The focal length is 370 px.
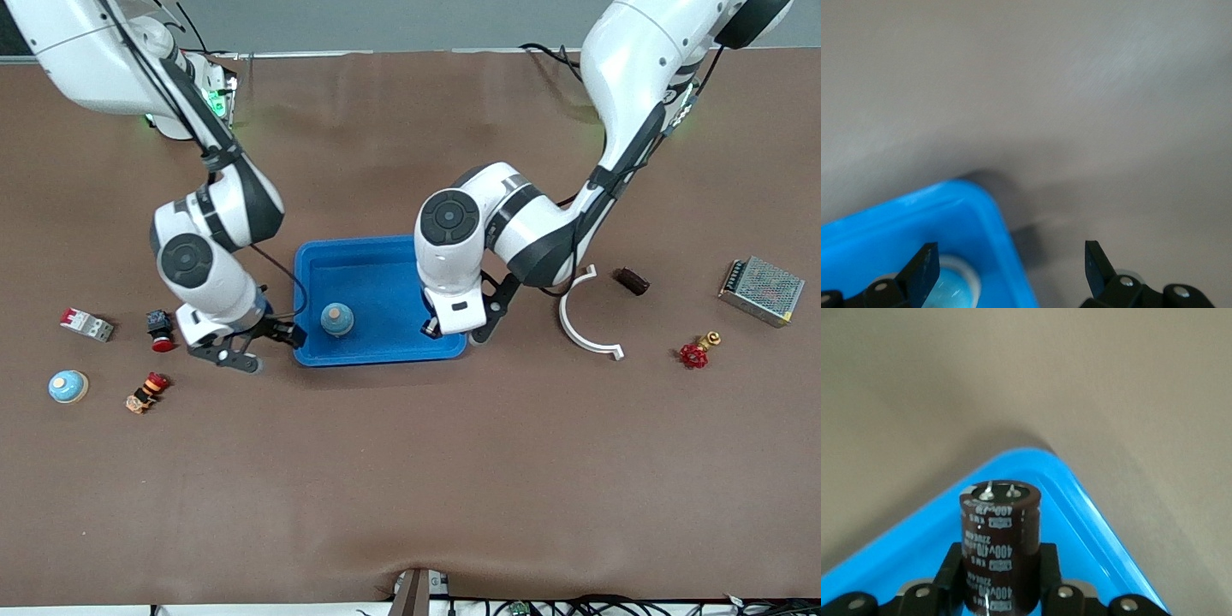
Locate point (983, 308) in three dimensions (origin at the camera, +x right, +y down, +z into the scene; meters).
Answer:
(-0.031, -0.110, 0.254)

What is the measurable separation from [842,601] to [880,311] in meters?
0.215

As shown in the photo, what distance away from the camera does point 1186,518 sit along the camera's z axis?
0.277 metres

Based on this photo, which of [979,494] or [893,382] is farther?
[893,382]

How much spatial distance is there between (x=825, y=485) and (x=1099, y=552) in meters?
0.214

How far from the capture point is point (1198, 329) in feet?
0.827

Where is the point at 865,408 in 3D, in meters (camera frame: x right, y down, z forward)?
(-0.120, -0.040, 0.269)

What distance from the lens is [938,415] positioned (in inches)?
10.57

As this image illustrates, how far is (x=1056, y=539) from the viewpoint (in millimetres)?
280

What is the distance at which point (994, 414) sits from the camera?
0.877ft

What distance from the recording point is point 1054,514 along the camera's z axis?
0.277 metres

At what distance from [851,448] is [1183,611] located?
284mm

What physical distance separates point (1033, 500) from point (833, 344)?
0.719ft

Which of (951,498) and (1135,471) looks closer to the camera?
(951,498)

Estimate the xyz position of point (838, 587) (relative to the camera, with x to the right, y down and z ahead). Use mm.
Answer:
(-131, 87, 259)

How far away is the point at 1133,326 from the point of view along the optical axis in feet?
0.831

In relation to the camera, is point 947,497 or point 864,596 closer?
point 864,596

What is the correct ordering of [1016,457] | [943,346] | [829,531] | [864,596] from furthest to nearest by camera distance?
[829,531] > [943,346] > [1016,457] > [864,596]

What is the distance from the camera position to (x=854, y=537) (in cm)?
28.7

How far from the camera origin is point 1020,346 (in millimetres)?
258

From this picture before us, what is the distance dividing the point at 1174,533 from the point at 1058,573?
0.174 metres

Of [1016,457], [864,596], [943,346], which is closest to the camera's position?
[864,596]

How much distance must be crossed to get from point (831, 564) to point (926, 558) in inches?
3.08
